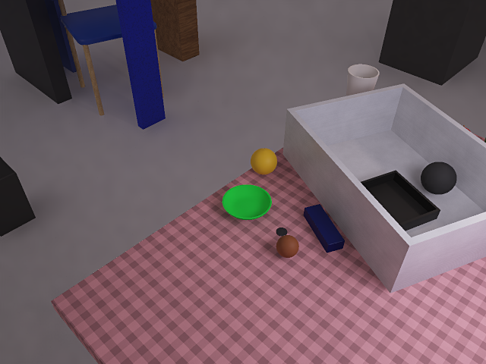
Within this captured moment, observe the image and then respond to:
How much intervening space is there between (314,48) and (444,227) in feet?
9.25

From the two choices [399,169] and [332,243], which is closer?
[332,243]

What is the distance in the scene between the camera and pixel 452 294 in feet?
2.35

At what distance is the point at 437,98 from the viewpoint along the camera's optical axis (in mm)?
2746

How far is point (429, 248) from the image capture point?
0.67 meters

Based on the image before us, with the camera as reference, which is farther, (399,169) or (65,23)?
(65,23)

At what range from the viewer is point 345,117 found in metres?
0.98

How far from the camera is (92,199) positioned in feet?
6.65

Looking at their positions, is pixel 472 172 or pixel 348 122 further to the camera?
pixel 348 122

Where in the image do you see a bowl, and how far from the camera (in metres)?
(247, 202), 0.868 metres

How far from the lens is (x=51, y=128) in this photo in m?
2.45

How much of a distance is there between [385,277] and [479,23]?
274.3 centimetres

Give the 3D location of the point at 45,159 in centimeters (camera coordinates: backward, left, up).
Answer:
(-224.1, 101.7, 11.5)

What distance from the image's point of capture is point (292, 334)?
2.167 feet

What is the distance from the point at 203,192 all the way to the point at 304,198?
4.012 feet

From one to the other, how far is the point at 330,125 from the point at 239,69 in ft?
7.03

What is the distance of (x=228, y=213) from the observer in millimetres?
823

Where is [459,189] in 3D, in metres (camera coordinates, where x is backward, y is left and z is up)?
(-0.904, -0.450, -0.015)
